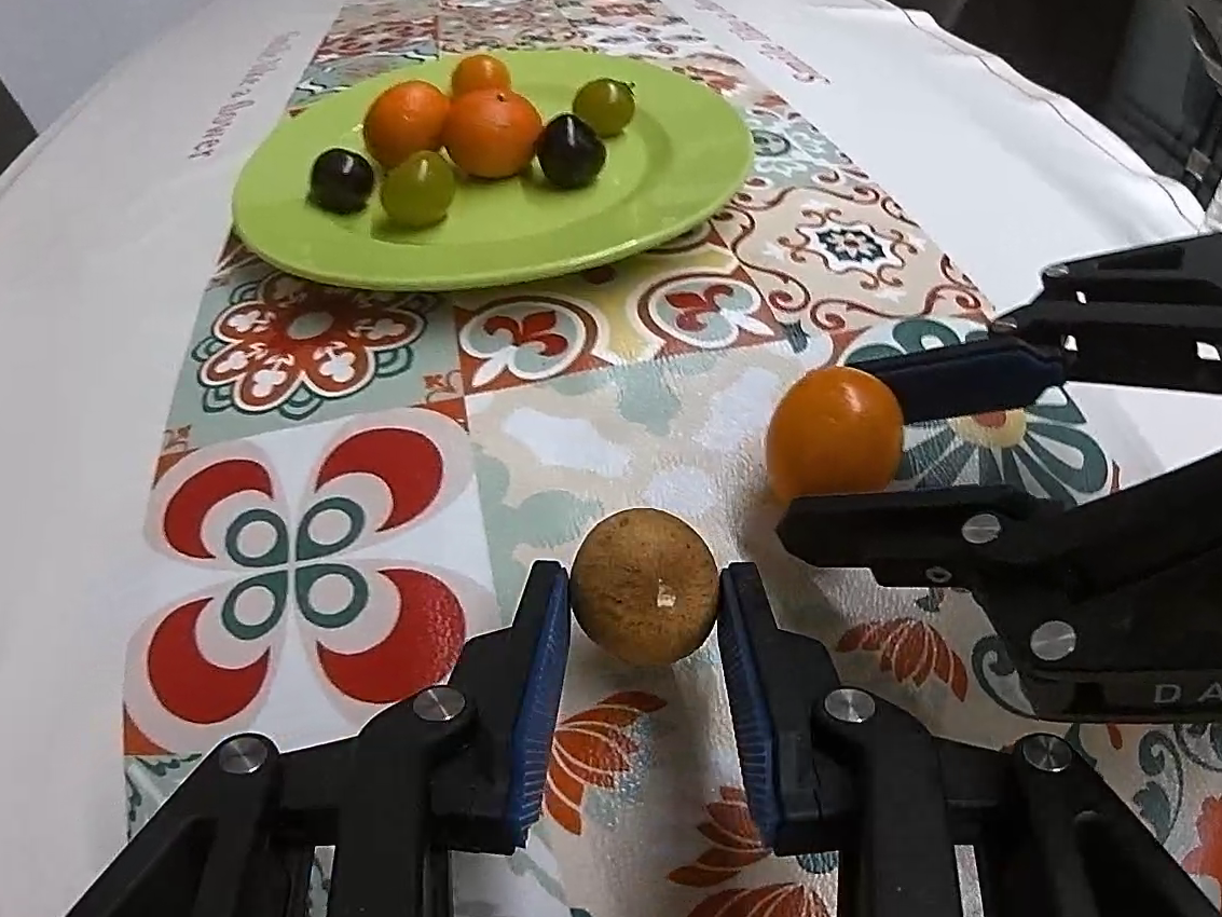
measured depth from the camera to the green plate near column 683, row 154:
10.1 inches.
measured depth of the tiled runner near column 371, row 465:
6.5 inches.
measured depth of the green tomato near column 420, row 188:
8.5 inches.
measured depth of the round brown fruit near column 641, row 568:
4.4 inches.
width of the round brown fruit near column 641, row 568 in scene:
1.0 inches.
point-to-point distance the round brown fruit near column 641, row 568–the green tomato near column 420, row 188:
6.6 inches.
